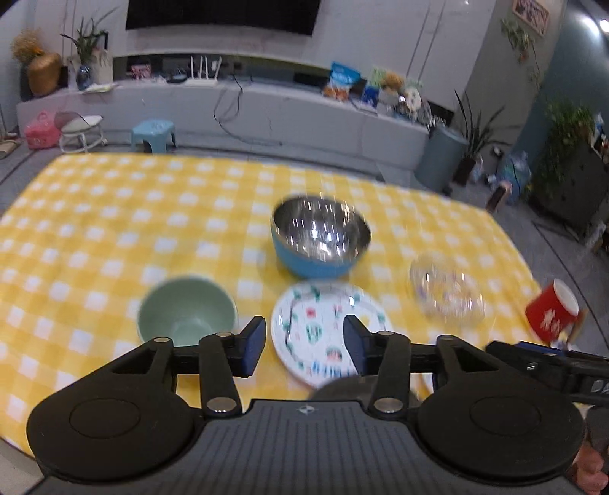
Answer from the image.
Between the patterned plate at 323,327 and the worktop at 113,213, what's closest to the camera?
The patterned plate.
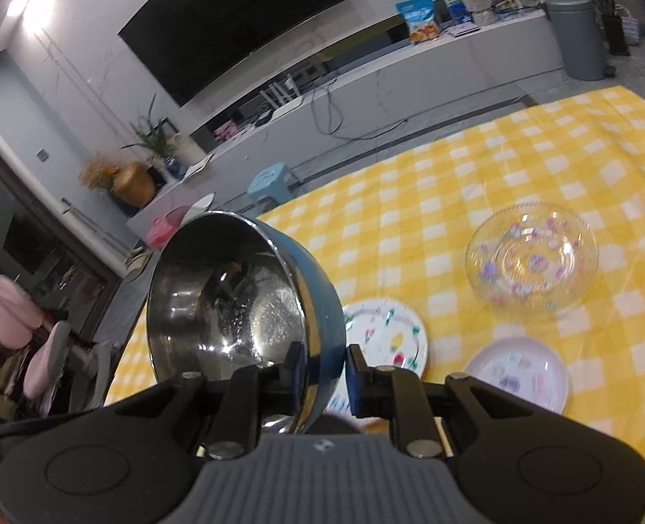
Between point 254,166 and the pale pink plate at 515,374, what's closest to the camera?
The pale pink plate at 515,374.
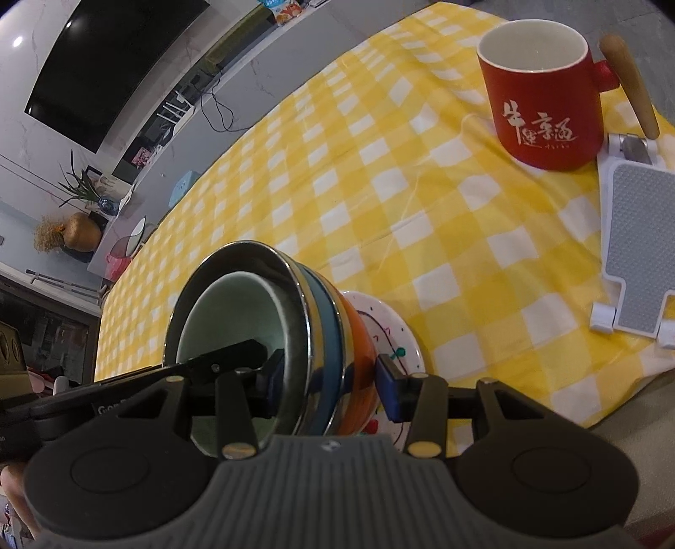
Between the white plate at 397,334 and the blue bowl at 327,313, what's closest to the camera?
The blue bowl.
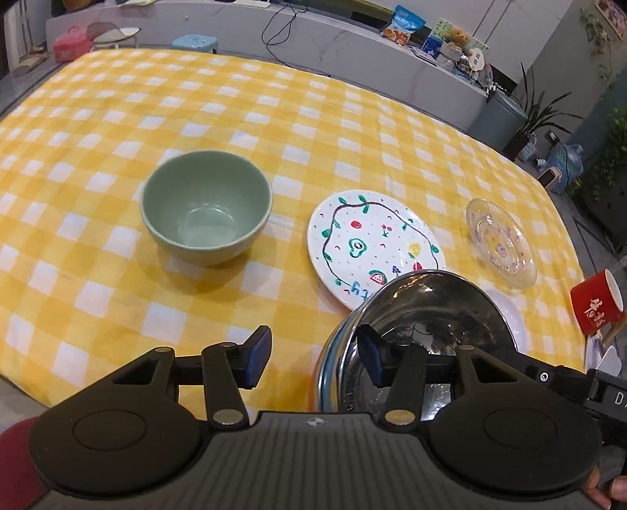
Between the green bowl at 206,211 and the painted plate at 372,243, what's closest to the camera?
The green bowl.
